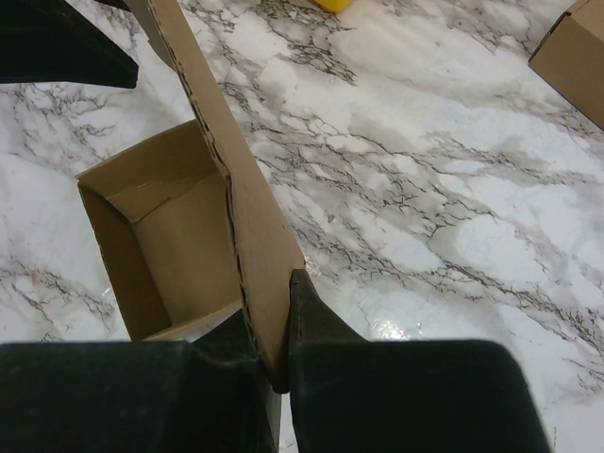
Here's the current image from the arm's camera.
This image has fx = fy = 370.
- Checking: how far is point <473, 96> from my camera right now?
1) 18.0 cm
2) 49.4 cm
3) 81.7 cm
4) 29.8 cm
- 4
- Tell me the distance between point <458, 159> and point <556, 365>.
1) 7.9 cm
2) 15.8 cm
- 2
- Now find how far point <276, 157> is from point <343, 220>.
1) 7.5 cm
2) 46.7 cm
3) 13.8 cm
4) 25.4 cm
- 1
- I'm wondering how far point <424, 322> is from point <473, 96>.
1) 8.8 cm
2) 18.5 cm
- 2
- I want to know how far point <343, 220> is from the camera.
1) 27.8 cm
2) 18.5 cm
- 1
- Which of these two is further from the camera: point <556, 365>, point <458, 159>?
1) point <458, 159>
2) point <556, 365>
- 1
